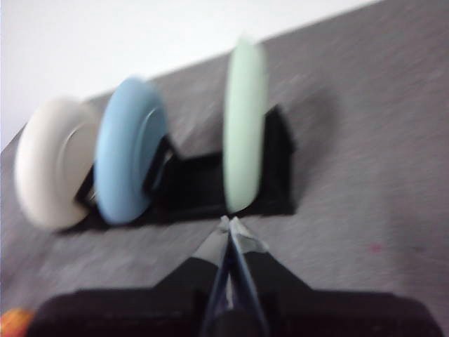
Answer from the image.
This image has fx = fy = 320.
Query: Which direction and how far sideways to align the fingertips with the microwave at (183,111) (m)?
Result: microwave not found
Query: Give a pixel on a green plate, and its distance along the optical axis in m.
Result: (245,122), 0.278 metres
